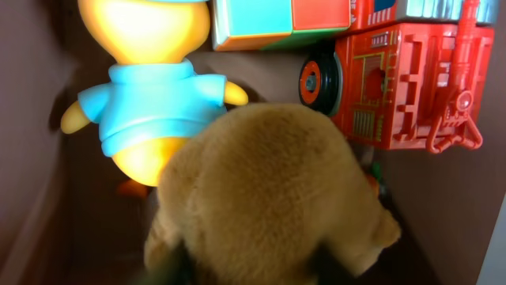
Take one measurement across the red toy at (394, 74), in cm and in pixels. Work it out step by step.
Physical size ≈ 4.6 cm
Edges: (389, 149), (399, 23)
Apparent size = √((399 − 389)² + (149 − 23)²) = 126 px
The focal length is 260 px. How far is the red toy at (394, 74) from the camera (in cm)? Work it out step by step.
Depth = focal length × physical size ÷ apparent size = 260 × 4.6 ÷ 126 = 9.5 cm
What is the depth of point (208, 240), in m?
0.071
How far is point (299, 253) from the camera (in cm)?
7.1
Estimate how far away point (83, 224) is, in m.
0.143
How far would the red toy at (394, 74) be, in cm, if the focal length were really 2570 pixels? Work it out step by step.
Depth = focal length × physical size ÷ apparent size = 2570 × 4.6 ÷ 126 = 93.8 cm
